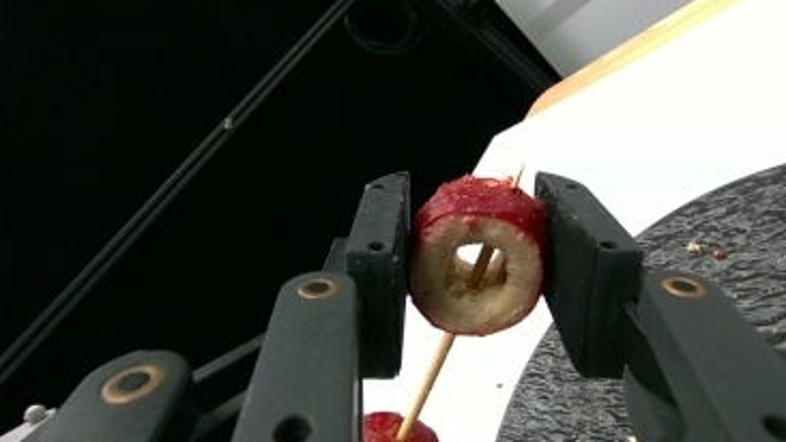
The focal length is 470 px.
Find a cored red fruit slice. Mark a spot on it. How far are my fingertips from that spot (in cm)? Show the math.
Where the fingertips would meet: pixel (469, 211), depth ≈ 11.2 cm
Cored red fruit slice: pixel (479, 211), depth ≈ 9.2 cm
Ahead = object depth - fingertip depth = 9.2 - 11.2 = -2.0 cm
Right of the fingertips ≈ 0.0 cm
Down from the fingertips ≈ -0.1 cm
Distance = √(ahead² + right² + down²) = √((-2.0)² + 0.0² + (-0.1)²) = 2.0 cm
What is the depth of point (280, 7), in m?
1.307
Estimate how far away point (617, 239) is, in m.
0.076
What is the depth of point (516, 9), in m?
1.638
